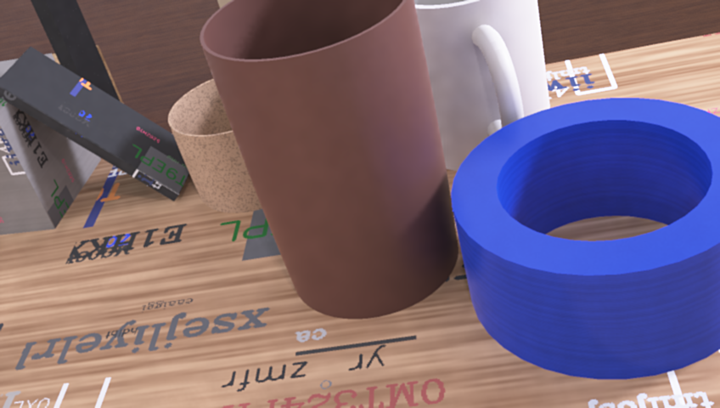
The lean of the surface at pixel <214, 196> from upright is 3°.
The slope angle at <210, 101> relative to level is 90°.
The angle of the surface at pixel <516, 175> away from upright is 0°.
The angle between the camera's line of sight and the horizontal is 34°.
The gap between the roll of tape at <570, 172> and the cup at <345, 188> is 0.7 cm.
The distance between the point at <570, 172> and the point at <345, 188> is 10.3 cm.
